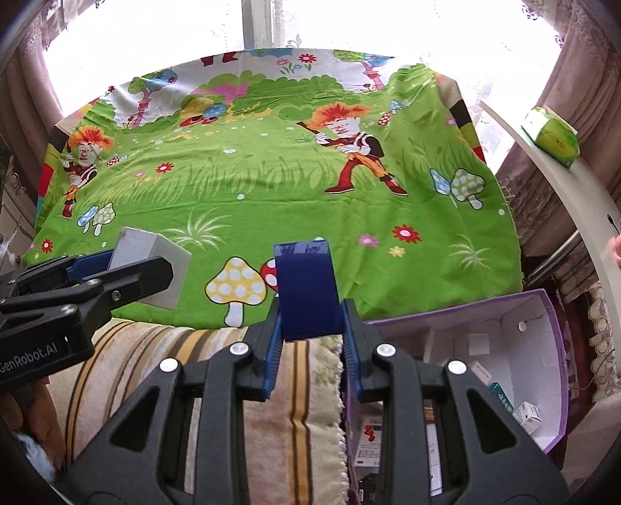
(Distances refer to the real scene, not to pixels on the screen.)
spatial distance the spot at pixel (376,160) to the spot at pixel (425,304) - 245 millimeters
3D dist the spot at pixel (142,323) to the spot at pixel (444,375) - 241 millimeters
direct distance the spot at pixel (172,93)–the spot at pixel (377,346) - 669 millimeters
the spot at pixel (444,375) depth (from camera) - 64 millimeters
